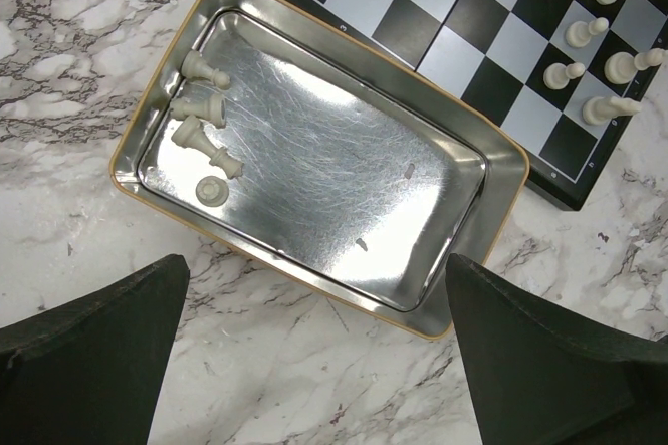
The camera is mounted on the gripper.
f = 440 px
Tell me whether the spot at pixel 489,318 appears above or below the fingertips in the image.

below

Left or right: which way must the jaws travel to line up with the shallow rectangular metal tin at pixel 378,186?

right

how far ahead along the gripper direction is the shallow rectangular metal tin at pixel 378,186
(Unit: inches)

approximately 4.0 inches

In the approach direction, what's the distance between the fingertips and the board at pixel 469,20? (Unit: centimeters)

approximately 17.0 centimeters

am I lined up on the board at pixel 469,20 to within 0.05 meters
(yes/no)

no

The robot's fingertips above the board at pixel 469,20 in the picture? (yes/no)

no

